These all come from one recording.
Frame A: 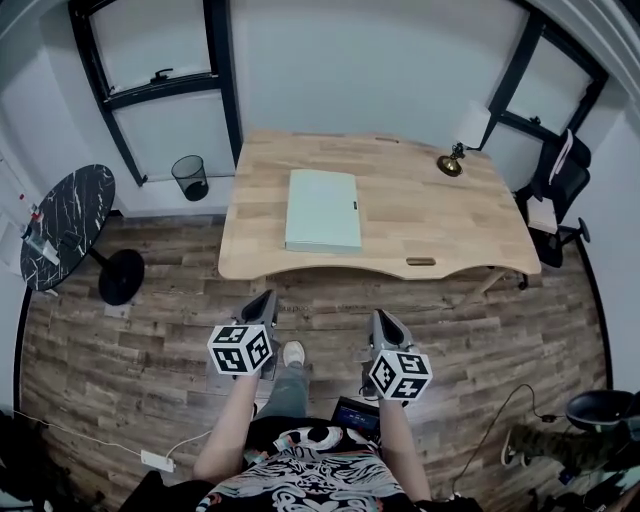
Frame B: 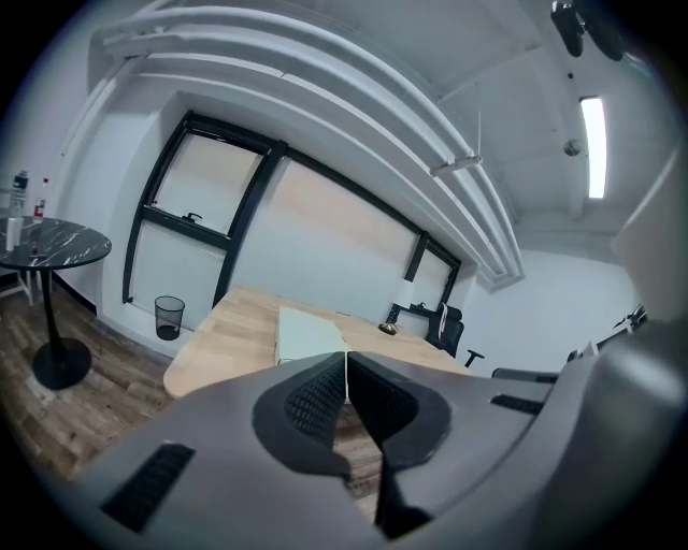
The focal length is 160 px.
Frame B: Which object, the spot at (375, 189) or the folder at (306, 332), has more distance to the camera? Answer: The spot at (375, 189)
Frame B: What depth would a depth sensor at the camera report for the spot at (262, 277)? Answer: 1.20 m
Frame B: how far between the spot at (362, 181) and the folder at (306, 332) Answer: 1.23 m
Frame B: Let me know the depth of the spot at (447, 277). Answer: 2.03 m
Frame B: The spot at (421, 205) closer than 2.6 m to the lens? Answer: Yes
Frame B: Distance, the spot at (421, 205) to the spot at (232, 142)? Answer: 1.61 m
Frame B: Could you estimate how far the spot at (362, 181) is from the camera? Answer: 1.22 m
